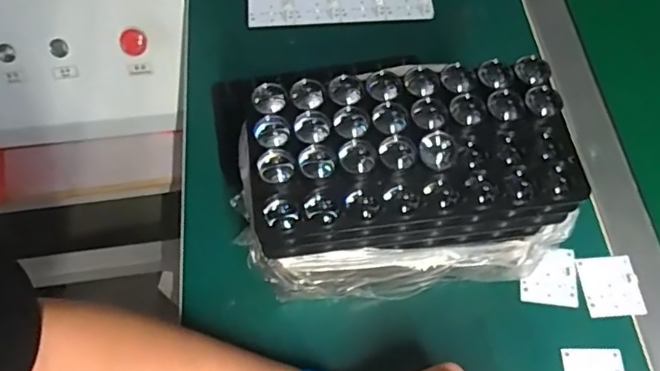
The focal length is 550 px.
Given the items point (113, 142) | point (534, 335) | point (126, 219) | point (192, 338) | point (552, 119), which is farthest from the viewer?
point (126, 219)

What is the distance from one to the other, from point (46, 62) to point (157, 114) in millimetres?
136

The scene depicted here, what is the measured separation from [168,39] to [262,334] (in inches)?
14.79

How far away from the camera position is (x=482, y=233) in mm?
364

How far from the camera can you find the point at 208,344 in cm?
37.6

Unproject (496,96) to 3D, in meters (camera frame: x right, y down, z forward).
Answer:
(0.101, -0.054, 0.331)

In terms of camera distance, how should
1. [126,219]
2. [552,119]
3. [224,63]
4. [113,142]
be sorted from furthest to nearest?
[126,219] > [113,142] > [224,63] > [552,119]

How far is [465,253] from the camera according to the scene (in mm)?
366

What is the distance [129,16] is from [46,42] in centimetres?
10.2

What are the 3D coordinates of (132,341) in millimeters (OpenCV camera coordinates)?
(-131, 104, 365)

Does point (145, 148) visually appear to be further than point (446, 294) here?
Yes

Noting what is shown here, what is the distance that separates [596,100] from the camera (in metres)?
0.521

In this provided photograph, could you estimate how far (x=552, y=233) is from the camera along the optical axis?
0.360 metres

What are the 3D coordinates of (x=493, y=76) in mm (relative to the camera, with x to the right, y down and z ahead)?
(101, -67, 339)

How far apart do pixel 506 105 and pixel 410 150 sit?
66mm

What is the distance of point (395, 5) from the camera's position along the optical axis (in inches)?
20.95

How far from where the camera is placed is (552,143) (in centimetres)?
33.4

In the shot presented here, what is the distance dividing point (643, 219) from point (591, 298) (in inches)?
3.75

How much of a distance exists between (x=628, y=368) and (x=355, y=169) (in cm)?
26.9

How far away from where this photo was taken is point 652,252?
453mm

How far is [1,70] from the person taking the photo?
0.635 meters

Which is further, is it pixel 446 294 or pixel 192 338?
pixel 446 294

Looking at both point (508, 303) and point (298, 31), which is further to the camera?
point (298, 31)
